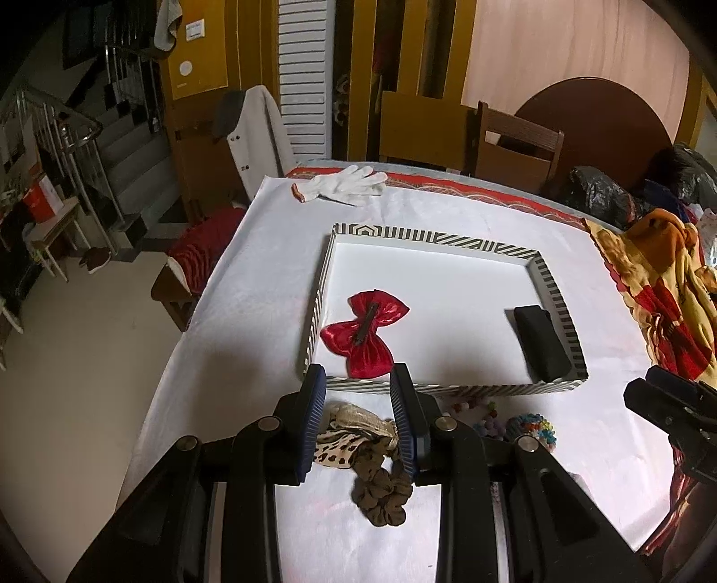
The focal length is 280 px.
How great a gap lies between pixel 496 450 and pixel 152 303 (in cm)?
166.8

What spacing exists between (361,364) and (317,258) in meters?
0.179

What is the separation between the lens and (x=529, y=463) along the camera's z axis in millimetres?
54

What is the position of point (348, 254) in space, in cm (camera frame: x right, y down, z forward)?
(-1.5, -6.5, 38.7)

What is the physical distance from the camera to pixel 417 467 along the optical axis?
0.067 m

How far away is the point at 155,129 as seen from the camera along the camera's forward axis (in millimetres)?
1893

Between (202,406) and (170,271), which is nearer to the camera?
(202,406)

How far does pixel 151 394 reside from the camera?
920mm

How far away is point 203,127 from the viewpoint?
2.431 ft

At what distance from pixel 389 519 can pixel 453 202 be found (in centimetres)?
53.3

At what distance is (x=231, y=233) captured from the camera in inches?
36.59

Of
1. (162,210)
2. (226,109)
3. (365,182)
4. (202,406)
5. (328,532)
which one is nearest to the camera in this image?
(328,532)

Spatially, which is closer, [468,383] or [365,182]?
[468,383]

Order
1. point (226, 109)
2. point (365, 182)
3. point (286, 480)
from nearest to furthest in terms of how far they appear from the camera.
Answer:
point (286, 480) → point (365, 182) → point (226, 109)

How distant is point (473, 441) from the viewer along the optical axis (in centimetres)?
6.6

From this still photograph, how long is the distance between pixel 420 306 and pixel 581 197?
34.11 inches

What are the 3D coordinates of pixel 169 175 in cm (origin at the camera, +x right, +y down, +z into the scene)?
(-175.2, -116.2, 190.5)

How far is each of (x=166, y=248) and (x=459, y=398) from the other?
76.28 inches

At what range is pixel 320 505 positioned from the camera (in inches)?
7.61

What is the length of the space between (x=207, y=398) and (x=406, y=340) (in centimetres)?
22.8

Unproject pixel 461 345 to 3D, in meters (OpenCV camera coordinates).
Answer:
(0.119, 0.052, 0.304)

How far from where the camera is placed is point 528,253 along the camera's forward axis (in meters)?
0.379

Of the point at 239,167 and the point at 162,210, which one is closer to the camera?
the point at 239,167
